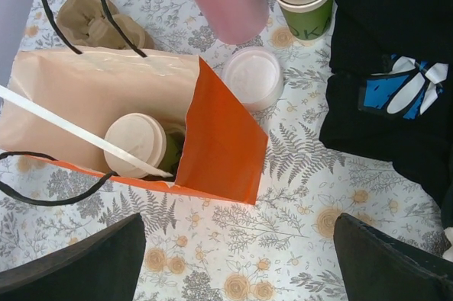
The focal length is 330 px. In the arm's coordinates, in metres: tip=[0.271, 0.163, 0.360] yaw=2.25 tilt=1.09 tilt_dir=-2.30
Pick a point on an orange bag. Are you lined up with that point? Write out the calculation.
Orange bag: at (96, 85)
Going straight down, the gripper lands at: (314, 237)
Offset right in the image ≈ -0.244 m
Offset up in the image ≈ 0.189 m
Image right, in the arm's axes = (cos(yaw), sin(yaw)) = (cos(2.25), sin(2.25)) = (-0.628, 0.778)
Image up, in the arm's axes = (-sin(yaw), cos(yaw)) = (-0.778, -0.628)
Move = offset right × image right + offset up × image up = -0.244 × (-0.628, 0.778) + 0.189 × (-0.778, -0.628) = (0.006, -0.309) m
Goal = tip + move = (0.271, 0.163) + (0.006, -0.309) = (0.277, -0.146) m
Length of the move = √(0.006² + (-0.309)²) = 0.309 m
Lined up (within 0.02 m)? 0.309 ≥ 0.02, so no
